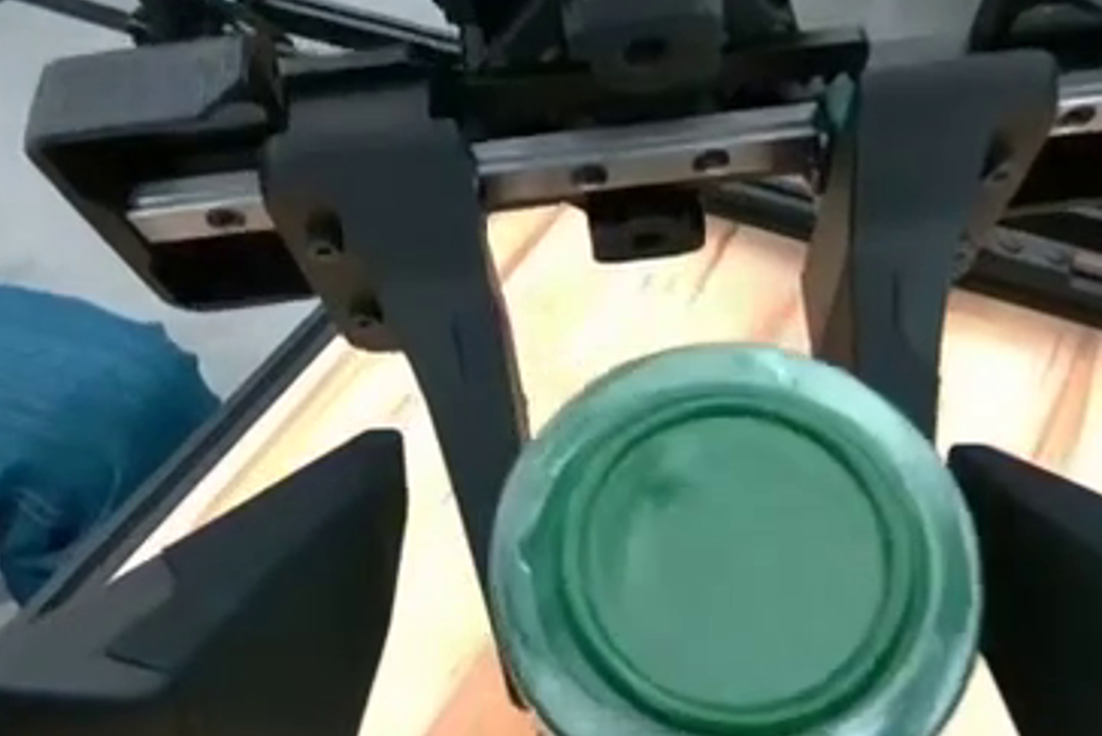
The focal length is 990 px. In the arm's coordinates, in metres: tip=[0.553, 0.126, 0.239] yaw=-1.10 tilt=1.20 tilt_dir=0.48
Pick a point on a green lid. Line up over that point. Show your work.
Green lid: at (737, 546)
Spot straight below the gripper: (684, 480)
Error right in the picture ≈ 0.003 m
Error up in the picture ≈ -0.018 m
Picture right, in the arm's axes = (cos(yaw), sin(yaw)) = (cos(-1.10), sin(-1.10)) = (0.454, -0.891)
Picture up, in the arm's axes = (-sin(yaw), cos(yaw)) = (0.891, 0.454)
Move = error right × picture right + error up × picture up = 0.003 × (0.454, -0.891) + (-0.018) × (0.891, 0.454) = (-0.015, -0.011) m
New position = tip + move = (0.553, 0.126) + (-0.015, -0.011) = (0.538, 0.115) m
Length of the move = √((-0.015)² + (-0.011)²) = 0.019 m
Lined up before moving (within 0.02 m)? 0.019 < 0.02, so yes
